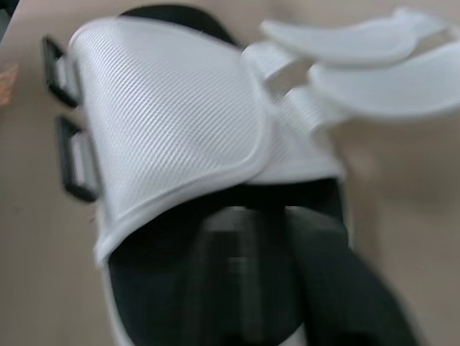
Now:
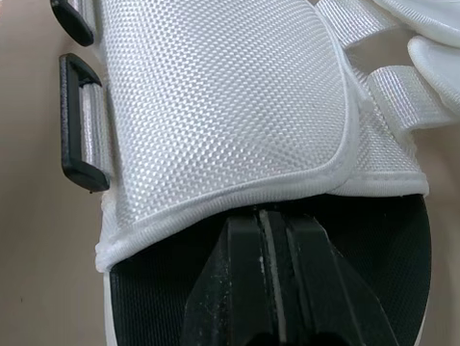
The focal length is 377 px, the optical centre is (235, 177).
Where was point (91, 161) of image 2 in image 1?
[82, 183]
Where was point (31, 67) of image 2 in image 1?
[38, 135]
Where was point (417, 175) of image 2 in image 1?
[328, 162]
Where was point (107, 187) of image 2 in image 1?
[96, 199]
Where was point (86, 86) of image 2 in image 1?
[75, 135]
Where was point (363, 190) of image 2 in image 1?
[278, 177]
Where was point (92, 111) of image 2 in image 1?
[80, 151]
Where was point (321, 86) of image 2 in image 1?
[238, 109]
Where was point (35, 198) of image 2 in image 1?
[49, 229]
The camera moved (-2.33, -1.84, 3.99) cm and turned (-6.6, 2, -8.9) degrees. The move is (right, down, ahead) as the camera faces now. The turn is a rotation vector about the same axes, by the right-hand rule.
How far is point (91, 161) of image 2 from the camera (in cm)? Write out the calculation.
In image 1: (82, 183)
Lens distortion: small
Without the rotation = (82, 183) rotated by (6.6, -2, 8.9) degrees = (69, 114)
Disparity in y = 114 − 161 = -47 px
Pixels from centre = 114 − 177 = -63 px
Depth = (focal length × move down − pixels from centre × move ahead) / disparity = (377 × (-1.84) − (-63) × 3.99) / (-47) = (-693.68 − (-251.37)) / (-47) = -442.31 / (-47) = 9.4 cm
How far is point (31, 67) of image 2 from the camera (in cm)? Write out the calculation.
In image 1: (38, 135)
Lens distortion: small
Without the rotation = (38, 135) rotated by (6.6, -2, 8.9) degrees = (29, 56)
Disparity in y = 56 − 67 = -11 px
Pixels from centre = 56 − 177 = -121 px
Depth = (focal length × move down − pixels from centre × move ahead) / disparity = (377 × (-1.84) − (-121) × 3.99) / (-11) = (-693.68 − (-482.79)) / (-11) = -210.89 / (-11) = 19.2 cm
